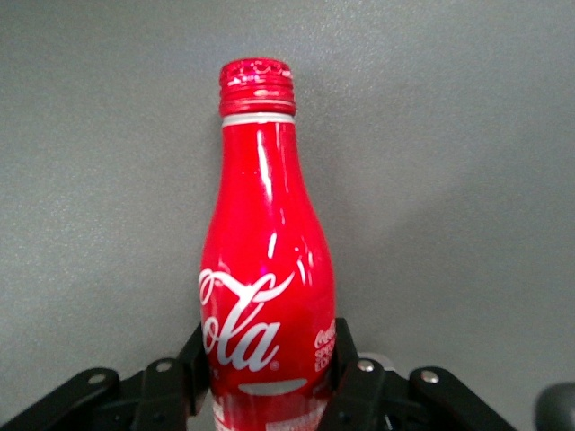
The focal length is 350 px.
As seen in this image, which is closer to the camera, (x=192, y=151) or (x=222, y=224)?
(x=222, y=224)

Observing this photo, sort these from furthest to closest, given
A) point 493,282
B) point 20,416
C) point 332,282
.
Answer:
1. point 493,282
2. point 332,282
3. point 20,416

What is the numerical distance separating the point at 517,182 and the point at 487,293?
5.5cm

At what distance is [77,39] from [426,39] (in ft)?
0.49

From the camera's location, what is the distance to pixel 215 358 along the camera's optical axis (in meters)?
0.11

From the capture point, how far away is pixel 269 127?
0.11 m

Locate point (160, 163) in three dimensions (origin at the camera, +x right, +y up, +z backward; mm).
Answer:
(-57, 23, -149)

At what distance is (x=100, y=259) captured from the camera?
0.15 metres

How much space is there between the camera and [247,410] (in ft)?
0.37

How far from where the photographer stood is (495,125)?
0.530ft

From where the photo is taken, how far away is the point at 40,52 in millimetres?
141

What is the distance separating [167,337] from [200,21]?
0.14 meters

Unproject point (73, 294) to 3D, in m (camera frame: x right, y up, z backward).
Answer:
(-0.096, -0.034, -0.151)

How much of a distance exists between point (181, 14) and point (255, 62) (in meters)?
0.06

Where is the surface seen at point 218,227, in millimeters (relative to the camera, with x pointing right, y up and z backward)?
(-24, -4, -115)

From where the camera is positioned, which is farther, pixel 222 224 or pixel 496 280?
pixel 496 280

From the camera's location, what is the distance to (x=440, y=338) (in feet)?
0.55

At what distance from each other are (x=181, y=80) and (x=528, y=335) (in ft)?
0.68

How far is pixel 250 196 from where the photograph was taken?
111 millimetres

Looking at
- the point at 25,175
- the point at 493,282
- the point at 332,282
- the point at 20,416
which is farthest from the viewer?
the point at 493,282

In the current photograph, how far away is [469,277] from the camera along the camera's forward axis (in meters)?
0.17

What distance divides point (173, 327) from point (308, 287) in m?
0.08

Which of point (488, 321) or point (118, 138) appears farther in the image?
point (488, 321)
